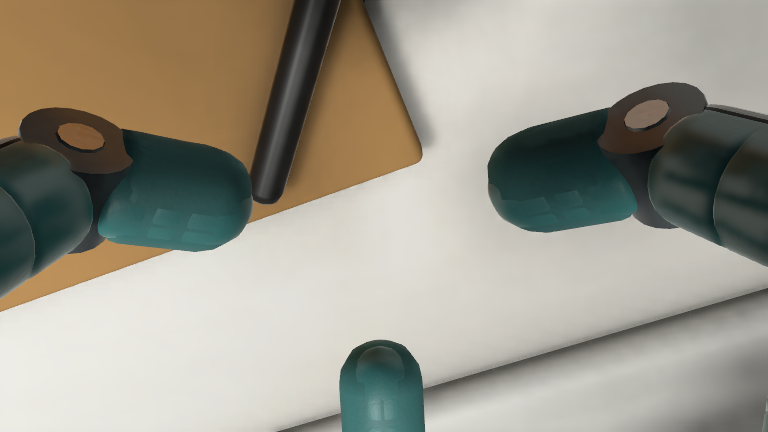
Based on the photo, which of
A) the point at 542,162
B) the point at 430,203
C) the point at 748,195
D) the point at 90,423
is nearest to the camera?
the point at 748,195

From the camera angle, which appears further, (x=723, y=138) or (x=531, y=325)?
(x=531, y=325)

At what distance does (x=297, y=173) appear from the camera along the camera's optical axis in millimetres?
195

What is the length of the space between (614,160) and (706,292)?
0.172m

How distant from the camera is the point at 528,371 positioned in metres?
0.252

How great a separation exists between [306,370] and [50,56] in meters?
0.145

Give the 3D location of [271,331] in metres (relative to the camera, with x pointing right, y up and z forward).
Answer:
(-0.042, -0.043, 0.245)

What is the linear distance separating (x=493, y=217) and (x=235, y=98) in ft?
0.305

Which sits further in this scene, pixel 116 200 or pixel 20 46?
pixel 20 46

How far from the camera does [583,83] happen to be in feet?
0.633

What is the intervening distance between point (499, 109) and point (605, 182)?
10.1 centimetres

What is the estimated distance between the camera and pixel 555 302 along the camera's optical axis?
9.52 inches

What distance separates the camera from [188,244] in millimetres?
108

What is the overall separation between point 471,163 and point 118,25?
0.109 m

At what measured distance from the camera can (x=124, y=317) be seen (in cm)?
23.8

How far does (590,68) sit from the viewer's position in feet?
0.625

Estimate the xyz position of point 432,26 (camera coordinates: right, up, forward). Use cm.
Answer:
(1.4, 5.3, 18.2)

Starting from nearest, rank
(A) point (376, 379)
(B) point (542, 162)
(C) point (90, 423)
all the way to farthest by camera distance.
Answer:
(B) point (542, 162)
(A) point (376, 379)
(C) point (90, 423)

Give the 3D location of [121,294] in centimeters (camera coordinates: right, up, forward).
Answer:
(-9.3, -2.8, 23.2)

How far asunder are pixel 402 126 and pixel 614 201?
0.313 ft

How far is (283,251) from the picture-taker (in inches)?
8.81

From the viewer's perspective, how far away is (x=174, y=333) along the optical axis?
0.798ft

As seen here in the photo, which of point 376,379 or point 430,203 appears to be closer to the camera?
point 376,379
